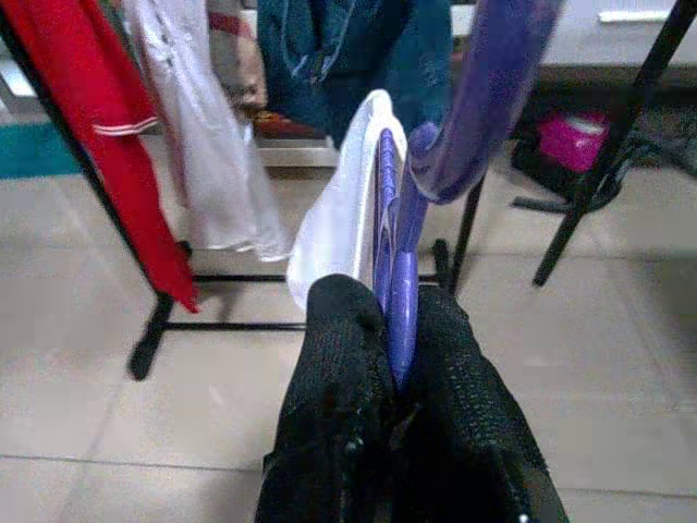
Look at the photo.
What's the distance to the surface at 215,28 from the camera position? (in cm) About 50 centimeters.
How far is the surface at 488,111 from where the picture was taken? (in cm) Depth: 6 centimeters.
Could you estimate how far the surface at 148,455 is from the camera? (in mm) About 782 millimeters from the camera.
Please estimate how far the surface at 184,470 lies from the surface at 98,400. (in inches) Around 9 inches, point to point.
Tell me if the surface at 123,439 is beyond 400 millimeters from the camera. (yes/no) yes
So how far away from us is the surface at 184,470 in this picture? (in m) About 0.77 meters from the camera.
